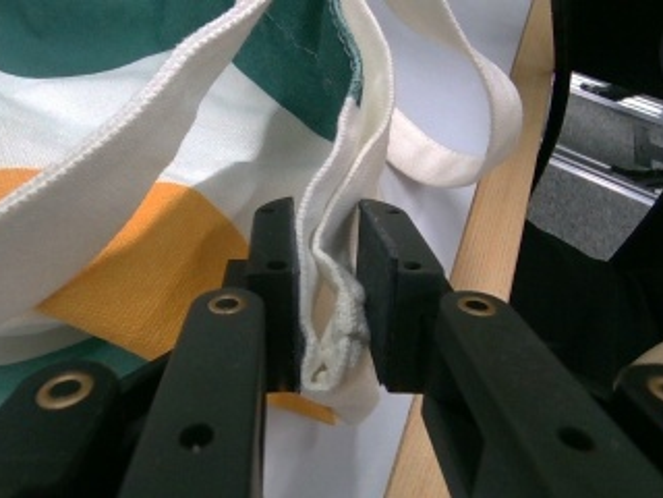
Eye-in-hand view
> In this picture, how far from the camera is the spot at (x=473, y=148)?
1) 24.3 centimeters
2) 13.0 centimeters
1
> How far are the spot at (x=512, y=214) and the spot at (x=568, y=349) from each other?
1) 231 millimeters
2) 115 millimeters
2
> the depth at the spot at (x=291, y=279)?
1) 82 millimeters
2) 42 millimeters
1
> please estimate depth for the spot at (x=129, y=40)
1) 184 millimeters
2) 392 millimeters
1
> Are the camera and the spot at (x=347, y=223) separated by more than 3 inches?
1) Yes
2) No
1
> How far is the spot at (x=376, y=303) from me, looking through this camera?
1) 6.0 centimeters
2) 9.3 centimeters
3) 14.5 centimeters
2
